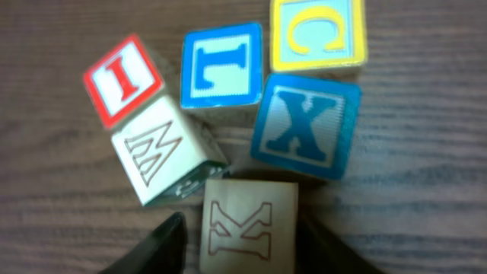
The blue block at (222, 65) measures 3.0 centimetres across.
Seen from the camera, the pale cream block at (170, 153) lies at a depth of 8.7 centimetres.
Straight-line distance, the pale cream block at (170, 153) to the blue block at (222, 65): 3.6 centimetres.
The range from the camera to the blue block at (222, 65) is 8.7 centimetres.
